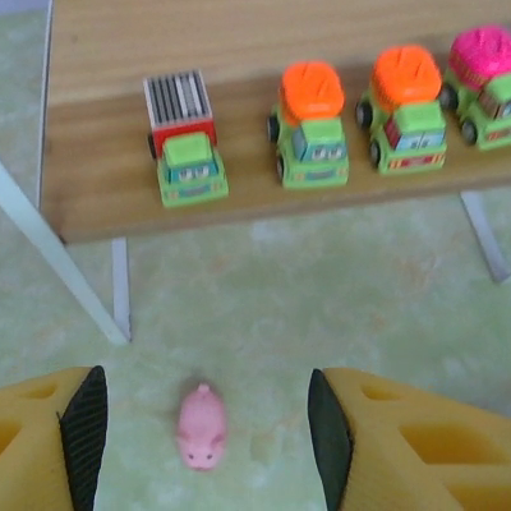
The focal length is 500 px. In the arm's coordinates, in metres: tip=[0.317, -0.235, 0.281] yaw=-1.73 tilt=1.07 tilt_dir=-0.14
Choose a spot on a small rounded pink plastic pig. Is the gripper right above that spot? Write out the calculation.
Small rounded pink plastic pig: at (203, 427)
Where the gripper would land: (221, 472)
Error right in the picture ≈ -0.011 m
Error up in the picture ≈ 0.023 m
Picture right, in the arm's axes = (cos(yaw), sin(yaw)) = (cos(-1.73), sin(-1.73)) = (-0.159, -0.987)
Picture up, in the arm's axes = (-sin(yaw), cos(yaw)) = (0.987, -0.159)
Move = error right × picture right + error up × picture up = -0.011 × (-0.159, -0.987) + 0.023 × (0.987, -0.159) = (0.024, 0.007) m
New position = tip + move = (0.317, -0.235) + (0.024, 0.007) = (0.341, -0.228) m
Length of the move = √(0.024² + 0.007²) = 0.025 m
Lined up (within 0.02 m)? 0.025 ≥ 0.02, so no
